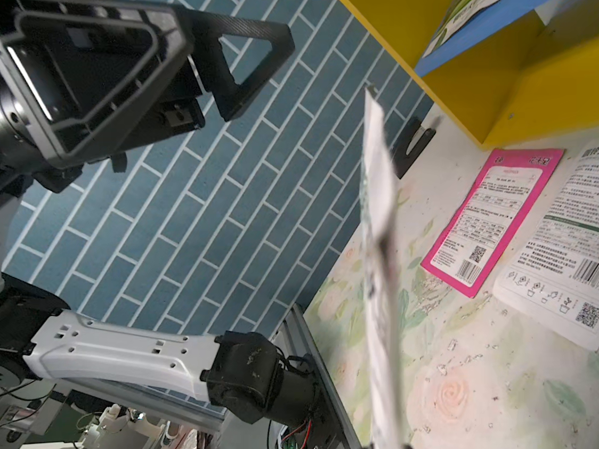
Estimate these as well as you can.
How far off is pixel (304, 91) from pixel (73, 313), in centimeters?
51.0 cm
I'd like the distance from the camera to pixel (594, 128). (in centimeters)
31.0 cm
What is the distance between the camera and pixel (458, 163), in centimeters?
50.2 cm
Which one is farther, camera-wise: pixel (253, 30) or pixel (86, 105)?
pixel (253, 30)
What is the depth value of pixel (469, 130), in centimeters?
44.9 cm
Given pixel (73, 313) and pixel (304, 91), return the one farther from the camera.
pixel (304, 91)
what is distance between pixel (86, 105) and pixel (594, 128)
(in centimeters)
40.4 cm
